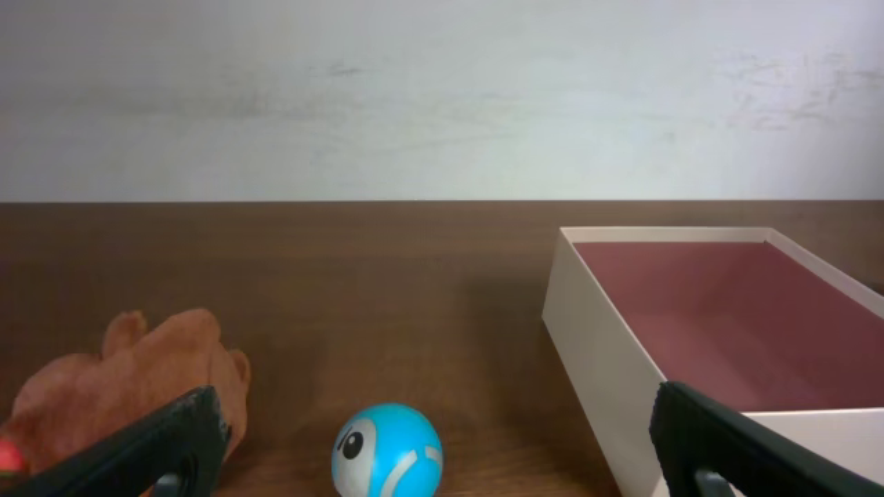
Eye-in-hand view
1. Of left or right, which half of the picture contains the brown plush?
left
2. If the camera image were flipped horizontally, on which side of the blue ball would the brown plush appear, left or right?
right
